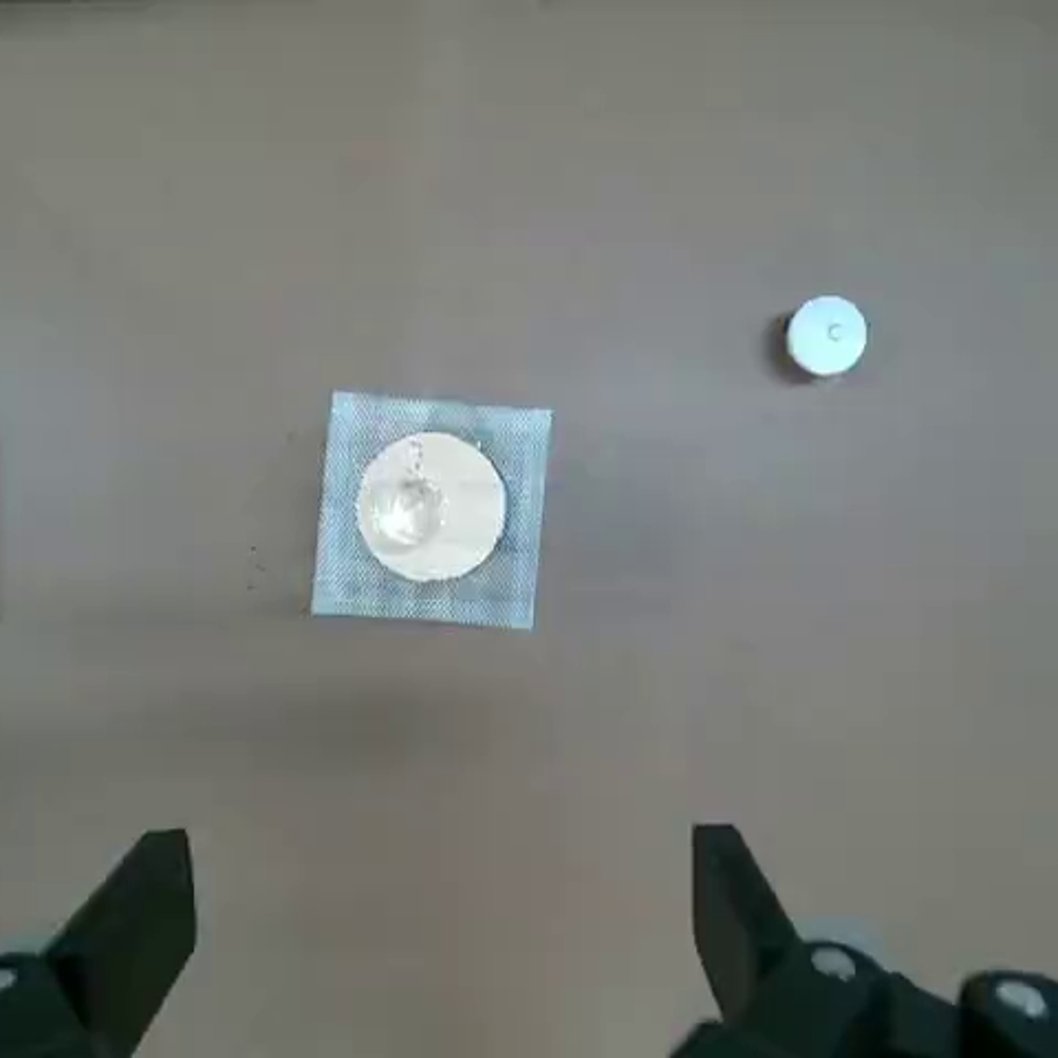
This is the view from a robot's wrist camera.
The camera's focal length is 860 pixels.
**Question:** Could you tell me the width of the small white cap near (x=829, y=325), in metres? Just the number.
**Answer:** 0.052

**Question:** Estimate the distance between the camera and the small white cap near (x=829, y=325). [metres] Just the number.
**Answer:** 0.563

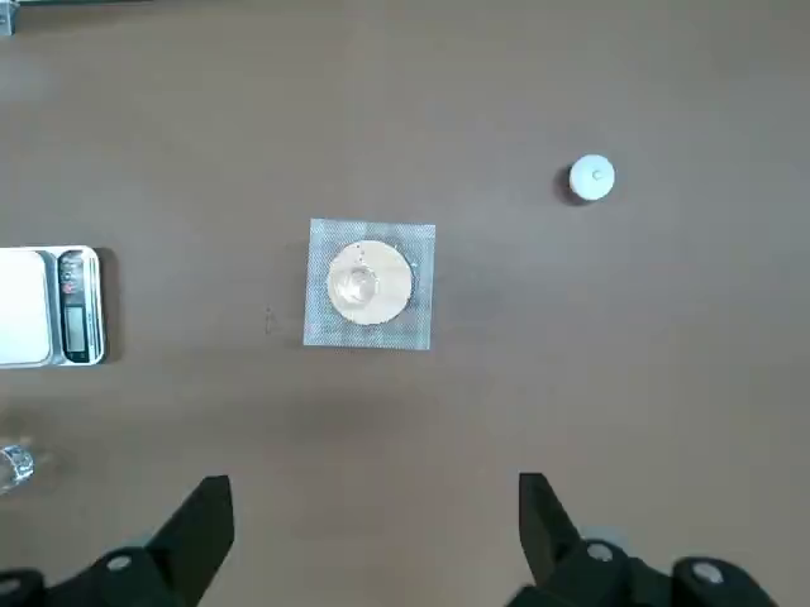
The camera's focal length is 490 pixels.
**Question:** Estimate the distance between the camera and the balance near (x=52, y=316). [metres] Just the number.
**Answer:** 0.590

